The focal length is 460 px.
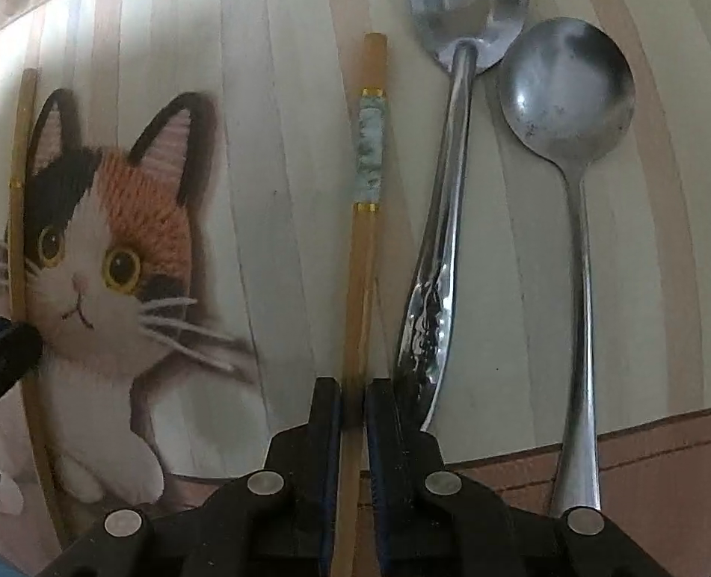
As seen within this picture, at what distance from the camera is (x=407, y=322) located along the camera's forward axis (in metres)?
0.121

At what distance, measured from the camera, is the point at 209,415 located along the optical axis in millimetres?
131

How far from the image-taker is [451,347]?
11.7 cm

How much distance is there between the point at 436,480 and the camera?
79mm

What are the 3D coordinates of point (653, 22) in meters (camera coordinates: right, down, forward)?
(0.090, -0.079, 0.100)

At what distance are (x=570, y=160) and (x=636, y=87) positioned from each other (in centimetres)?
3.3

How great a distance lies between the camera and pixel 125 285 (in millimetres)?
139

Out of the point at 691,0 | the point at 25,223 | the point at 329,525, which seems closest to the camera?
the point at 329,525

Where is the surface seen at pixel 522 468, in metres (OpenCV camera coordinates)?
(0.047, 0.050, 0.116)

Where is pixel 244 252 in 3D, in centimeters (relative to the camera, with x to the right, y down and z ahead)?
(-3.1, -1.0, 12.7)

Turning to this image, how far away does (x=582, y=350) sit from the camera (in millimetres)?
111

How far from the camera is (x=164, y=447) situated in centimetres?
13.5

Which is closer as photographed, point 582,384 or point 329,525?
point 329,525

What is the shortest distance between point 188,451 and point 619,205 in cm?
14.6

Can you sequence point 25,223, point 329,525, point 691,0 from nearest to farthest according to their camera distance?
point 329,525 < point 691,0 < point 25,223

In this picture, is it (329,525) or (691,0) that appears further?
(691,0)

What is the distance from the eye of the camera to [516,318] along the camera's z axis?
0.374 ft

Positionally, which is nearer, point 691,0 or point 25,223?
point 691,0

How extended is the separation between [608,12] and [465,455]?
135mm

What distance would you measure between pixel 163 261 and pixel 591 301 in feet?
0.410

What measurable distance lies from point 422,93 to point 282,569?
4.57 inches

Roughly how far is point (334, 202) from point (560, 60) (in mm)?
75

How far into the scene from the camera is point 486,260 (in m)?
0.114
